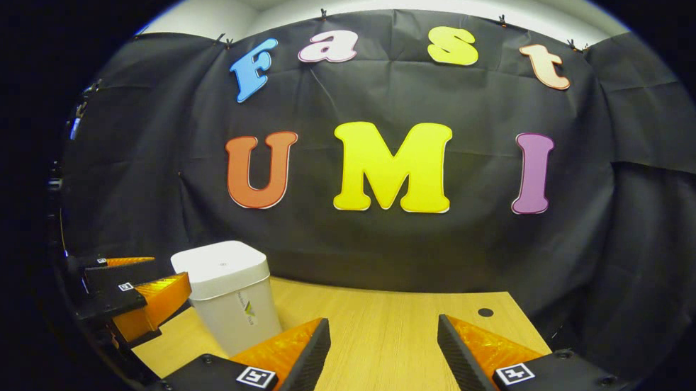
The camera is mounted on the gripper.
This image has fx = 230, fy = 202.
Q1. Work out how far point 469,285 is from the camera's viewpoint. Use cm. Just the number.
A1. 65.5

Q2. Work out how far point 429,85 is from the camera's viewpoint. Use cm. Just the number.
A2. 63.0

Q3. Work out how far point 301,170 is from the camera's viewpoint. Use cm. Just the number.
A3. 75.8

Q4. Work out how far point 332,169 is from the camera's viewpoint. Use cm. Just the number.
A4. 72.9

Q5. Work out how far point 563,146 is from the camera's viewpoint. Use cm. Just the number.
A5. 50.5

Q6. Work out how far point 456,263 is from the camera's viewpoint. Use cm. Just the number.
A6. 65.7

